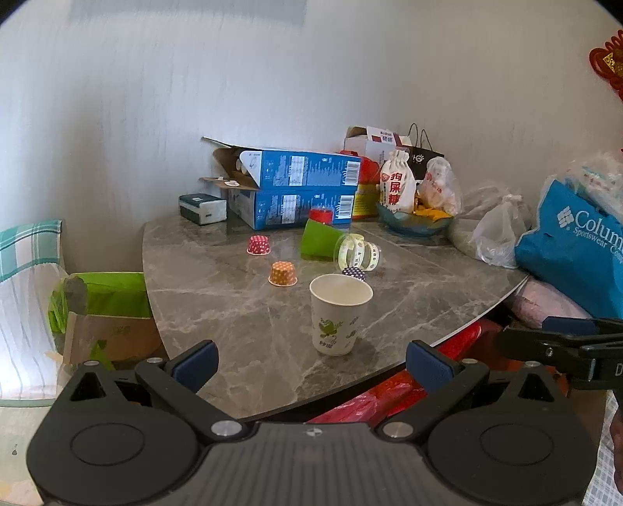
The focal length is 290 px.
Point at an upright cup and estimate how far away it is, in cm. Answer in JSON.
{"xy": [338, 313], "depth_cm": 30.5}
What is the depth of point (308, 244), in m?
0.58
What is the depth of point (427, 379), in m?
0.11
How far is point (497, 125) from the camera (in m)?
0.84
